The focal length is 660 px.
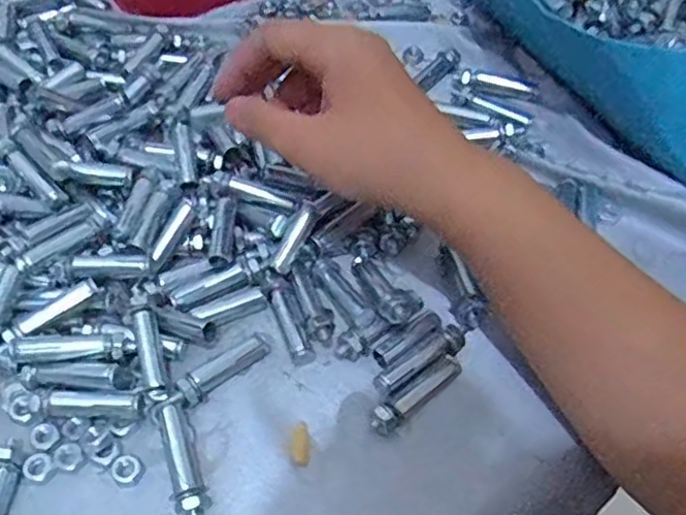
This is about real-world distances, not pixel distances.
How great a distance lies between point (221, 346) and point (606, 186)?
0.797 ft

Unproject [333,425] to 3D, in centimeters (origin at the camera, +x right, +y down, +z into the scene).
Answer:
(-0.5, 8.0, 30.6)

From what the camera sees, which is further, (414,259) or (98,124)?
(98,124)

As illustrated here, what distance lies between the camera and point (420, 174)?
29.2cm

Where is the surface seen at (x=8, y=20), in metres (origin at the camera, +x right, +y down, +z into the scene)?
(-0.233, -0.163, 0.466)

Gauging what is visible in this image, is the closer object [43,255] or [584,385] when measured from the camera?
[584,385]

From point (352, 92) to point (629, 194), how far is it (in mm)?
196

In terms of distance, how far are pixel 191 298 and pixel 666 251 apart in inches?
10.67

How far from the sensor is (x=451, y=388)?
0.319 m

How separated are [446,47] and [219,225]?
0.733 ft

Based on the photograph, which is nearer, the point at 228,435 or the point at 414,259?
the point at 228,435

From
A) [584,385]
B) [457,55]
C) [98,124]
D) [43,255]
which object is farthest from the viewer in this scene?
[457,55]

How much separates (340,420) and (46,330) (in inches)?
5.90

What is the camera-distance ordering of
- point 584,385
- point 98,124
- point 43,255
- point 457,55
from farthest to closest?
point 457,55
point 98,124
point 43,255
point 584,385

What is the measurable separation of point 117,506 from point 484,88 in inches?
13.51

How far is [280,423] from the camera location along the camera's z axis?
306 millimetres

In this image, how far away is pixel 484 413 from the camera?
12.35 inches

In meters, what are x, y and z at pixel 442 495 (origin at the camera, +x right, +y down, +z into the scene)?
(0.044, 0.107, 0.287)

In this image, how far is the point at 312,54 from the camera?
0.970 ft

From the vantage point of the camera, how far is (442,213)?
0.293 metres

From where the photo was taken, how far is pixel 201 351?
0.327m

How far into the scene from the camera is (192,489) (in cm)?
27.3

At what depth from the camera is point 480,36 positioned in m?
0.506
